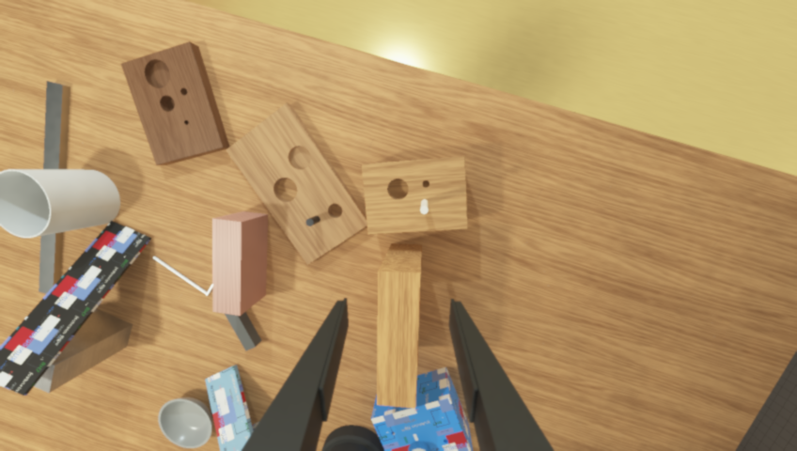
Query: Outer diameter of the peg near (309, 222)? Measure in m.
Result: 0.009
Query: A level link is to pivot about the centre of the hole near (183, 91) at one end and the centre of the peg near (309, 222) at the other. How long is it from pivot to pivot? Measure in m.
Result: 0.205
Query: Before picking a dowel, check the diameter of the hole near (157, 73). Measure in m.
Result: 0.031
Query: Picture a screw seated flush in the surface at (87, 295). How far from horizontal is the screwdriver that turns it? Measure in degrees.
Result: 55
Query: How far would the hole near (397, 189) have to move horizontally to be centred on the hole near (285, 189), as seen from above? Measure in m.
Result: 0.135
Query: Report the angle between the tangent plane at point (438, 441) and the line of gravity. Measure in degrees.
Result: 89
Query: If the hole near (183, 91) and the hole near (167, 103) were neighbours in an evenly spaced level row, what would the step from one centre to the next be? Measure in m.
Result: 0.025
